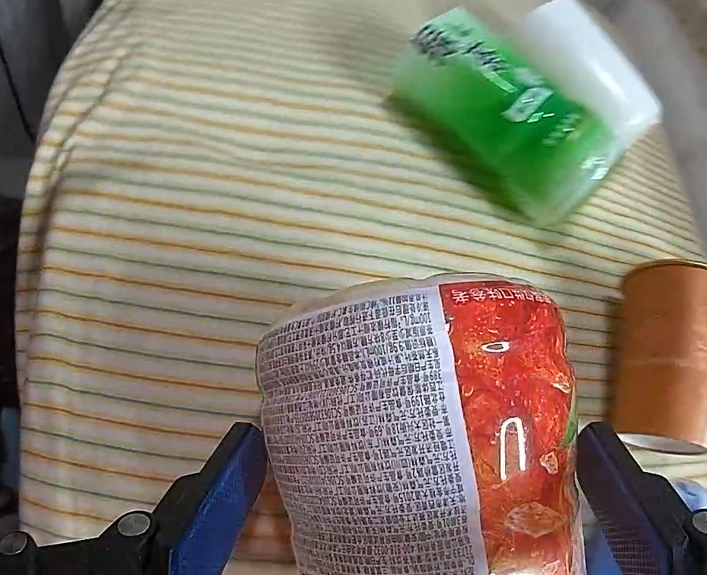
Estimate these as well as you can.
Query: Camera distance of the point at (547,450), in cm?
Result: 8.6 cm
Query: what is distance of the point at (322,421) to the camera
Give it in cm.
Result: 9.3 cm
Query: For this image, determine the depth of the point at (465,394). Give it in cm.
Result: 8.6 cm
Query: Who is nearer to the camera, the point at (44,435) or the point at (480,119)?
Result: the point at (44,435)
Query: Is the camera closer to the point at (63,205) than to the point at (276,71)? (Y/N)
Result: Y
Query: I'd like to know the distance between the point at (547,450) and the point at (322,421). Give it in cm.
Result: 4.7 cm
